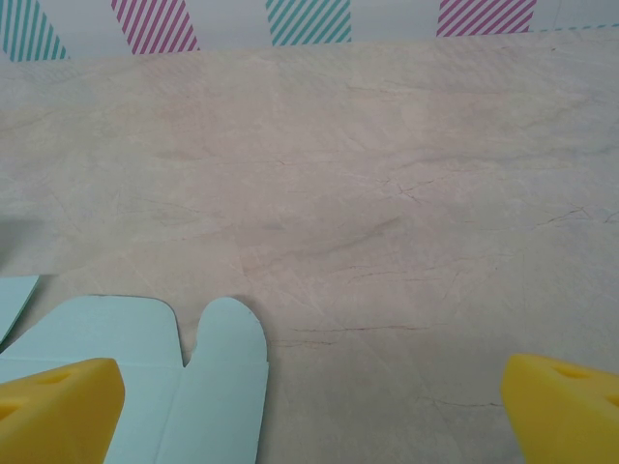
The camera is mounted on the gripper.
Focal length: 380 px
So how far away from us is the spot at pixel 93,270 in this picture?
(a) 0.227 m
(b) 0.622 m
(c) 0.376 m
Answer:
(a)
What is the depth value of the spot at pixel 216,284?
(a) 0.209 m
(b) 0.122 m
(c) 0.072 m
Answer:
(a)
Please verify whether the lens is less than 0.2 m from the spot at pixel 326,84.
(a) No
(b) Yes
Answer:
(a)
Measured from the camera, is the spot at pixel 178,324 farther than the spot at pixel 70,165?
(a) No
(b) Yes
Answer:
(a)
